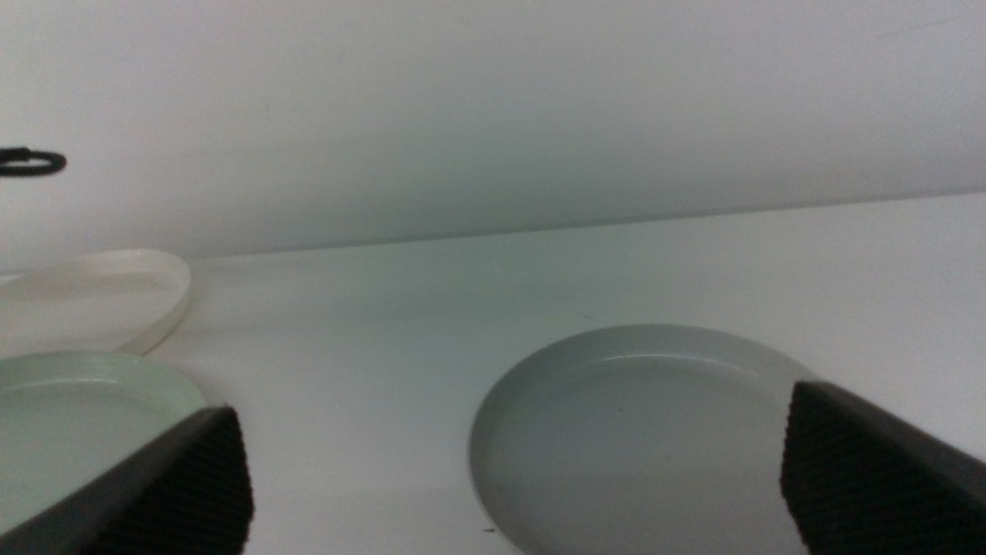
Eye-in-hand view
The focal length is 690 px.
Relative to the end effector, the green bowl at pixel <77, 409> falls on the left.
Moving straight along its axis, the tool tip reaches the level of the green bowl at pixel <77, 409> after 269 millimetres.
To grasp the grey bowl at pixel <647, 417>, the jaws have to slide right.
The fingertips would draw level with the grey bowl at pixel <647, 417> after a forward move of 230 millimetres.
